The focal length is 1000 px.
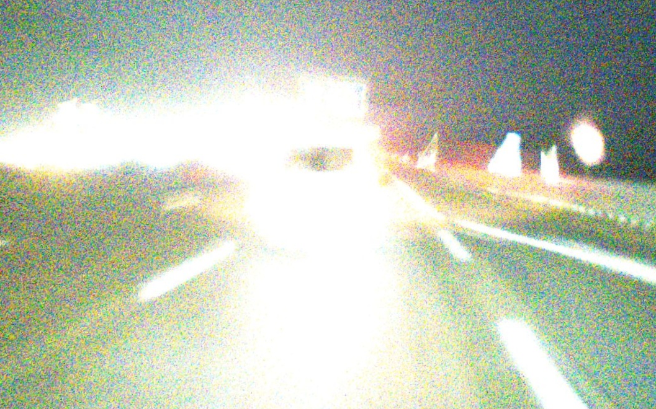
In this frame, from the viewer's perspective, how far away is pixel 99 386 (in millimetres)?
6753

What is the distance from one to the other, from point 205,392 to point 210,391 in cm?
5

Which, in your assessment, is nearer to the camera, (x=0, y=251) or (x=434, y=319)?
(x=434, y=319)

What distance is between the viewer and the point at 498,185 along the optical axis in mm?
45850

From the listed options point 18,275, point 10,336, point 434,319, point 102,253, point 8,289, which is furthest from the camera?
point 102,253

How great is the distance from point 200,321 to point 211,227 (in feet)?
14.0

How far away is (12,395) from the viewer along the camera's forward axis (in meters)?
6.57

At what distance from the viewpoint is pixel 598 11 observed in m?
29.8

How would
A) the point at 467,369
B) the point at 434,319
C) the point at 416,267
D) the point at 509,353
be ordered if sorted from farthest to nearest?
the point at 416,267 > the point at 434,319 > the point at 509,353 > the point at 467,369

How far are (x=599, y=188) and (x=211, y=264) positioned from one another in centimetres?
1888

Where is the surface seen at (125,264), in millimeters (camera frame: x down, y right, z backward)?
(757, -2678, -13687)

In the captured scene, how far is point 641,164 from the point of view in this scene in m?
30.1

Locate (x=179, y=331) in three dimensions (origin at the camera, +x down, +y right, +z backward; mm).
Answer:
(1039, -1269, -8858)

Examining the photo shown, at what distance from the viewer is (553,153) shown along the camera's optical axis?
100 feet

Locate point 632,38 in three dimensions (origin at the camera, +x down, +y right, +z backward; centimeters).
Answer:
(-481, 927, -2976)

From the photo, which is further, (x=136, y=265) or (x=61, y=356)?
(x=136, y=265)

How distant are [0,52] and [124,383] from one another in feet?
86.7

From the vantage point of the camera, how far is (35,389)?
6696 millimetres

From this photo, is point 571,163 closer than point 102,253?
No

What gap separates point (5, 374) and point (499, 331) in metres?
4.06

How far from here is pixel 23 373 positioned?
7.20 m

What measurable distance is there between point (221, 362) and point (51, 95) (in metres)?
25.8

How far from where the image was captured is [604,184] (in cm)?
3027
